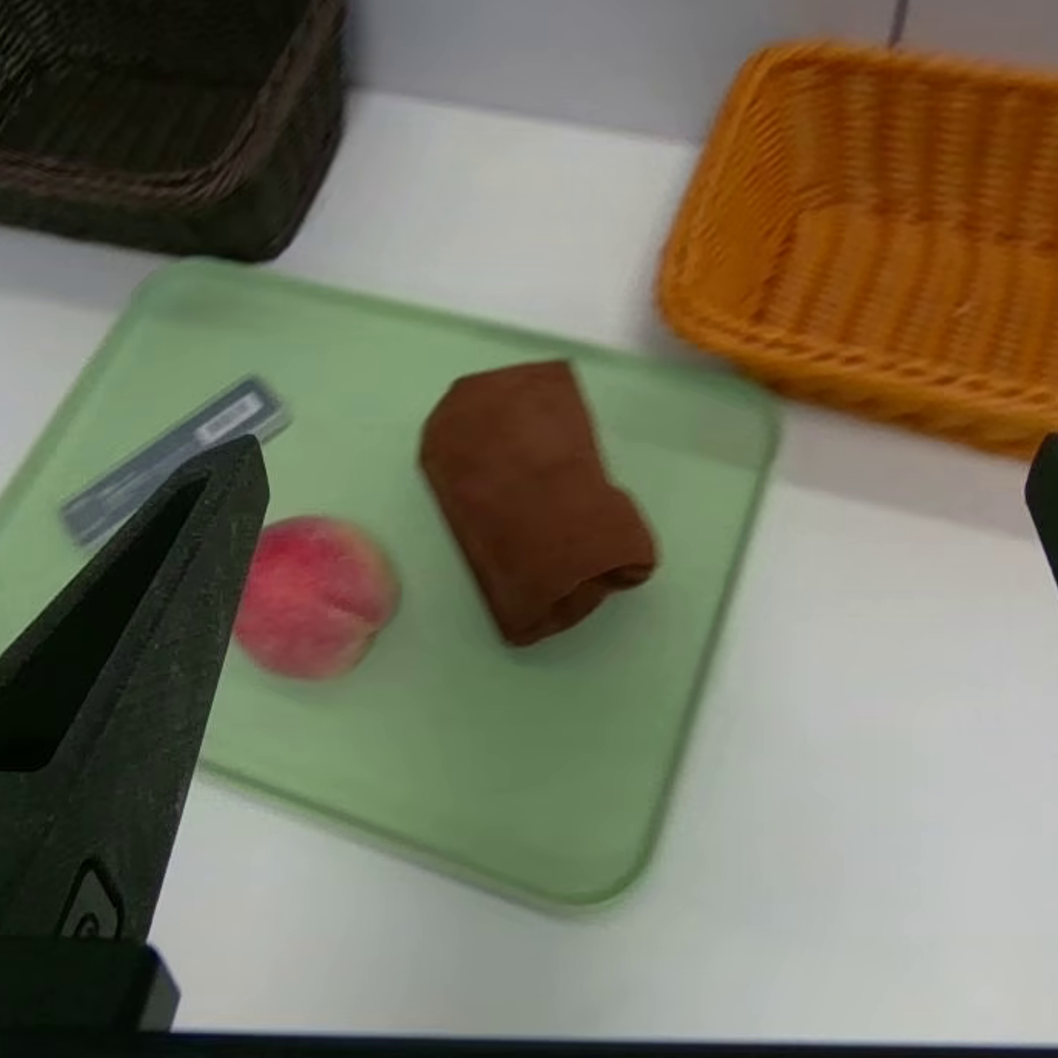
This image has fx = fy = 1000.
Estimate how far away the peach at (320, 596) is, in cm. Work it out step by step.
True size: about 7.0 cm
Opposite edges: (299, 679), (340, 521)
Size in pixels = sqrt((340 - 299)^2 + (679 - 521)^2) = 163 px
Depth = focal length * true size / size in pixels = 1000 * 7.0 / 163 = 42.9 cm
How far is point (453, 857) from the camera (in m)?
0.418
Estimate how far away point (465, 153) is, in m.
0.617
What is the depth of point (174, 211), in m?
0.500
